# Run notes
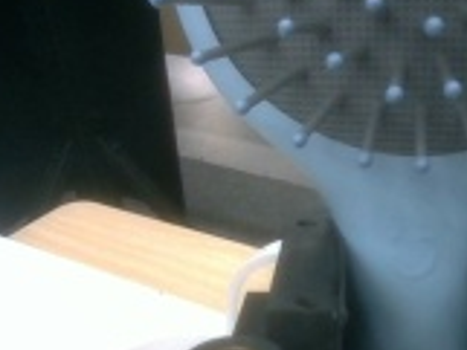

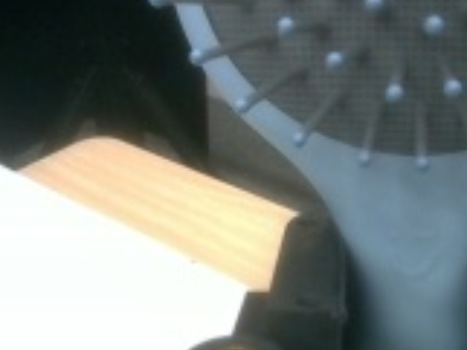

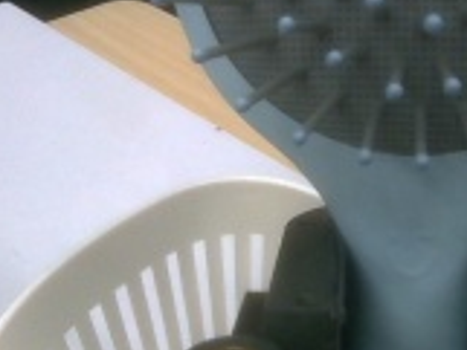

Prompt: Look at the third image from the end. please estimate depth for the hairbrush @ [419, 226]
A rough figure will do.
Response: Its depth is about 8 centimeters.

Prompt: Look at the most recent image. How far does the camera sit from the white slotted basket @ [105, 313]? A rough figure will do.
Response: Somewhere near 17 centimeters.

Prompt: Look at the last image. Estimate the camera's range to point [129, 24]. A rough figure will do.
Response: Approximately 49 centimeters.

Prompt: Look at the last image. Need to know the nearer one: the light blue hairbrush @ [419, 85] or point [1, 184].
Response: The light blue hairbrush @ [419, 85] is the nearer one.

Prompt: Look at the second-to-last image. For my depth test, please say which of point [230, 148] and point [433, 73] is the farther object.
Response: Point [230, 148], it's more distant.

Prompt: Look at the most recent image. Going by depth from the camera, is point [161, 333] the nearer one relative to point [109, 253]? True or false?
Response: false

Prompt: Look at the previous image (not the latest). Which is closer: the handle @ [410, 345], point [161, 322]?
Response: The closer one is the handle @ [410, 345].

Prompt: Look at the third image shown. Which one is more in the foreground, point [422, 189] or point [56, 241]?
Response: Point [422, 189].

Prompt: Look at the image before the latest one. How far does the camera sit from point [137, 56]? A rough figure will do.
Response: That's 157 centimeters.

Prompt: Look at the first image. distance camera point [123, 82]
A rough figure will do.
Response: Looks like 158 centimeters.

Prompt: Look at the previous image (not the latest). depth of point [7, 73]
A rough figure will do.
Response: The depth is 133 centimeters.

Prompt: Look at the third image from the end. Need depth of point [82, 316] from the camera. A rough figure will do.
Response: Approximately 45 centimeters.

